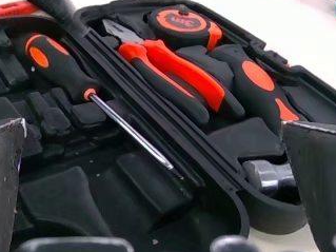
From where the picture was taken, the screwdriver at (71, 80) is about 11 inches away.
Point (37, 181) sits 8 inches from the camera.
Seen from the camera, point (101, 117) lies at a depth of 10 inches.
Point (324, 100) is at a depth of 12 inches.
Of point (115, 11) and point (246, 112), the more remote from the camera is point (115, 11).
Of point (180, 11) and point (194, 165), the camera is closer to point (194, 165).
